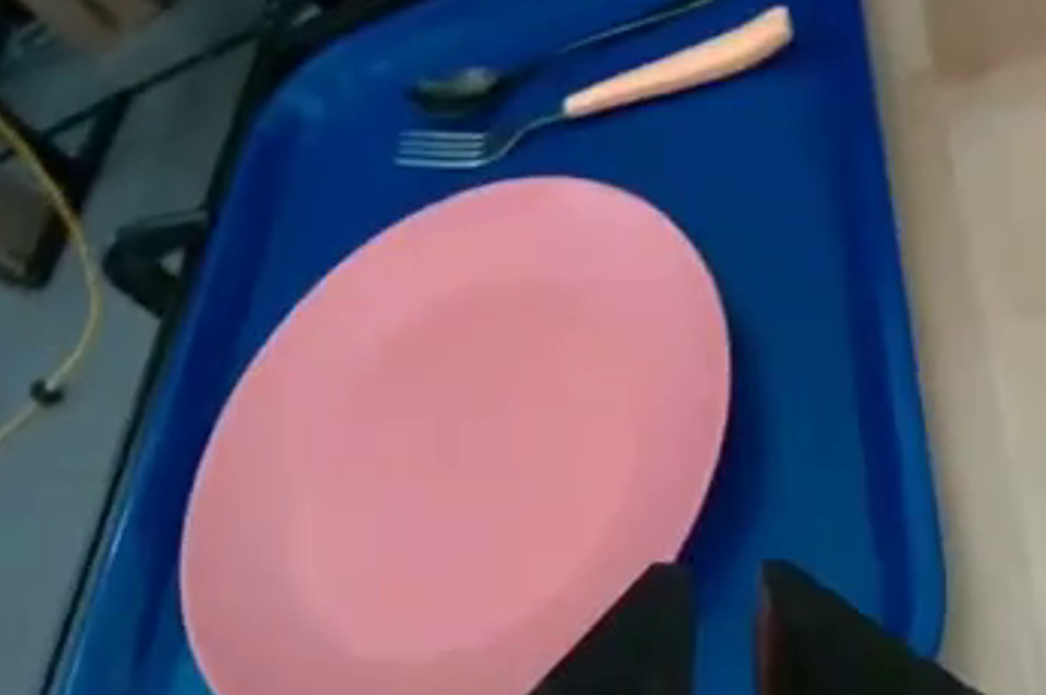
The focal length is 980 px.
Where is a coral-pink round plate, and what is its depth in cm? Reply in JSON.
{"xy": [458, 463], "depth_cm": 40.2}
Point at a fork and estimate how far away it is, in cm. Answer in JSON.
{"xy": [754, 40], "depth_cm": 43.5}
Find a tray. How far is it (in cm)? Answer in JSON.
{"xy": [754, 158], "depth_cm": 42.1}
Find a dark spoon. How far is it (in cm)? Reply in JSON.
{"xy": [467, 95], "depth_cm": 52.1}
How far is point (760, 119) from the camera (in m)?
0.43
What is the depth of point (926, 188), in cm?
37.4
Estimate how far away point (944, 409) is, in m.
0.33
